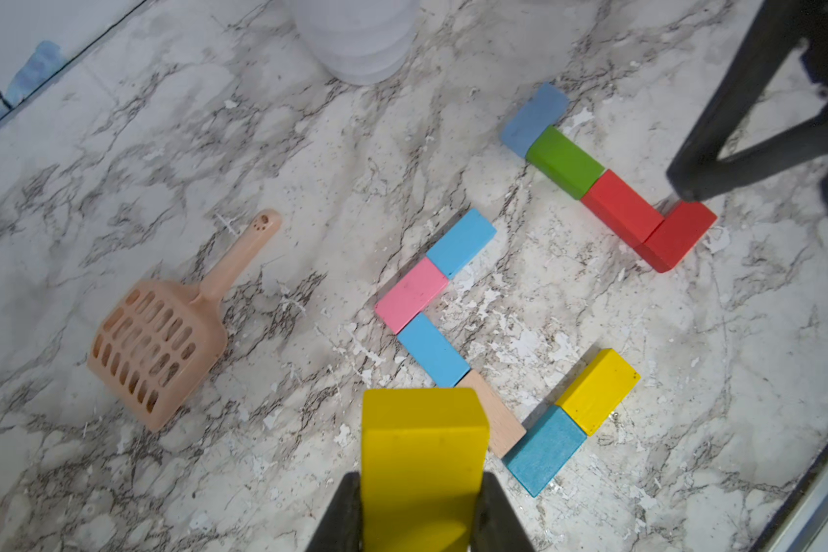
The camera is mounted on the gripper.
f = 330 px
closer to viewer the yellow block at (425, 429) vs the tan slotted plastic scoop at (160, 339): the yellow block
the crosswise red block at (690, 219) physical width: 3.1cm
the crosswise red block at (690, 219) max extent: 6.4cm
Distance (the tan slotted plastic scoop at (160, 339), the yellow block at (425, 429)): 27.7cm
